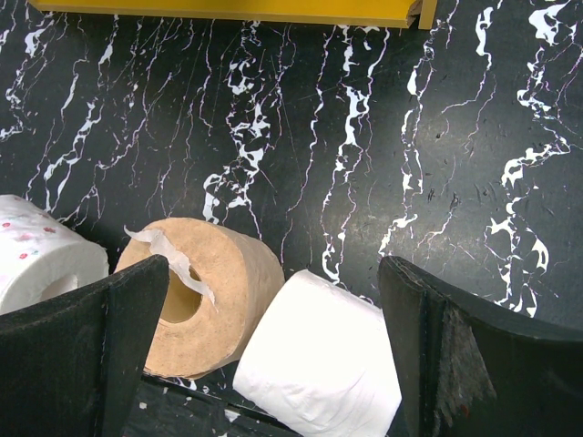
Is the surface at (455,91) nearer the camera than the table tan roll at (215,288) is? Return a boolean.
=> false
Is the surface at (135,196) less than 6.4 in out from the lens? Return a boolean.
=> false
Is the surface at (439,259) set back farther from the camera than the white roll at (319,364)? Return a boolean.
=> true
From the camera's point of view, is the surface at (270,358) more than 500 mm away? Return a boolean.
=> false
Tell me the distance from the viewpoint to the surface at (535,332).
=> 7 cm
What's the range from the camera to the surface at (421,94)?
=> 35 cm
